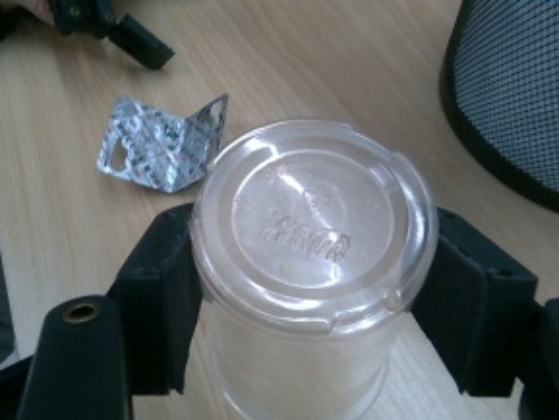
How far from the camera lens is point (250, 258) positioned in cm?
8.3

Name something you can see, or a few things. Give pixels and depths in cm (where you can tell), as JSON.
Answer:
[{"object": "clear plastic cup", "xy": [312, 260]}, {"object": "wooden table", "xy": [322, 66], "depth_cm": 30.3}]

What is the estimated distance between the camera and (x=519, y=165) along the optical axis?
242 millimetres

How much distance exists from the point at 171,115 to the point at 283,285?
0.218 metres

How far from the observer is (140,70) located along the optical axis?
12.05 inches

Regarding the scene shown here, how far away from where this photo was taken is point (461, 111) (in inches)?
10.33

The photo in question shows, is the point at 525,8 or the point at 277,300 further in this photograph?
the point at 525,8

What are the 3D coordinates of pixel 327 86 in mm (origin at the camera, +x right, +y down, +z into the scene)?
(33, -86, 294)

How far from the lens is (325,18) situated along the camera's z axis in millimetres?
331

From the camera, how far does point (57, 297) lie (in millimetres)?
219

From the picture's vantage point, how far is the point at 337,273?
81mm

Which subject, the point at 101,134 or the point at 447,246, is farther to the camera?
the point at 101,134

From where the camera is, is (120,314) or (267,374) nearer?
(120,314)

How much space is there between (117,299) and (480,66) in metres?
0.238

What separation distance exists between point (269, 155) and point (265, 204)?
0.039ft

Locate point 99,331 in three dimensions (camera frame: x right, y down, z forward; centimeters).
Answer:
(-2.8, 1.9, 6.3)

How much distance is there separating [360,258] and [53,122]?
271 mm

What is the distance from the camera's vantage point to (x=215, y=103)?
25.6cm
